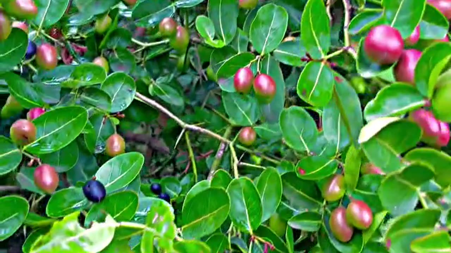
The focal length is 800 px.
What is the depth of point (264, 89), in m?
0.56
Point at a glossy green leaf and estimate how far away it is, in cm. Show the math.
Position in the image: (57, 129)
Opposite edges: (27, 150), (85, 109)
Size in the image = sqrt((85 - 27)**2 + (150 - 109)**2) = 71 px
Real size ~ 4.8 cm
Depth = focal length * real size / size in the image = 800 * 4.8 / 71 = 54.1 cm
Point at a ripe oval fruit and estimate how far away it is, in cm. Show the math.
Position in the image: (383, 44)
Opposite edges: (370, 30), (397, 60)
Size in the image = sqrt((397 - 370)**2 + (60 - 30)**2) = 40 px
Real size ~ 2.2 cm
Depth = focal length * real size / size in the image = 800 * 2.2 / 40 = 44.0 cm
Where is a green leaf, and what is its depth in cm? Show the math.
Position in the image: (280, 91)
Opposite edges: (273, 57), (273, 122)
Size in the image = 122 - 57 = 65 px
Real size ~ 4.8 cm
Depth = focal length * real size / size in the image = 800 * 4.8 / 65 = 59.1 cm
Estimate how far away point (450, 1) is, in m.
0.49
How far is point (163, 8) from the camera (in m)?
0.67
